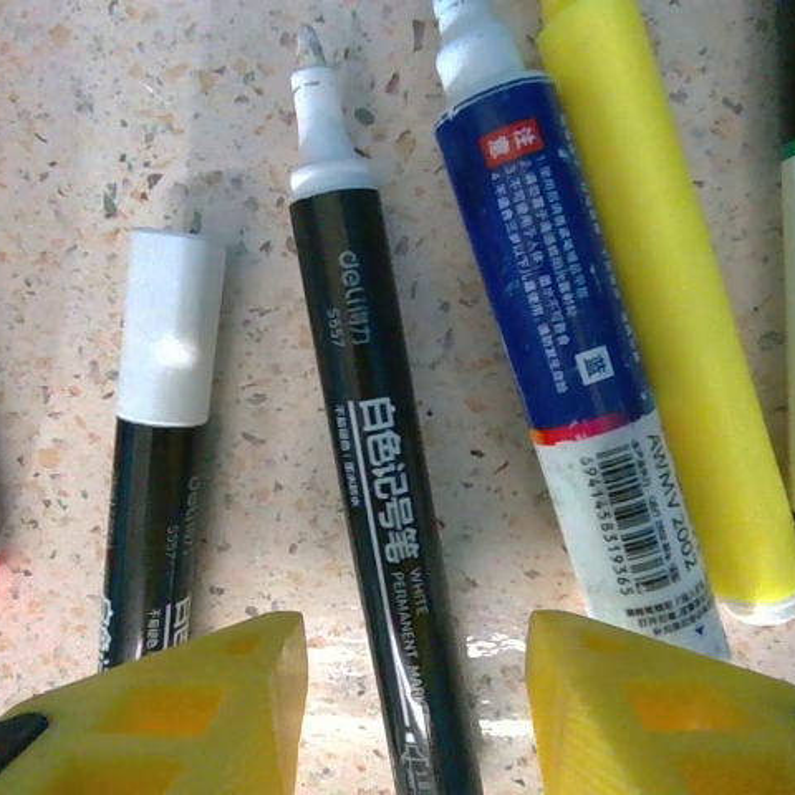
Q1. If the photo were rotated 180 degrees, which side of the uncapped blue-labelled marker at (568, 332) would the white cap at (169, 330) be on, right or left?
A1. right

Q2. Which half, top or bottom, does the uncapped blue-labelled marker at (568, 332) occupy after the frame is given a three-quarter turn clockwise?
A2. top

Q3. If the uncapped black marker at (371, 499) were pushed straight toward the white cap at (169, 330), which way would it move from the camera's view, right or left?
A3. left

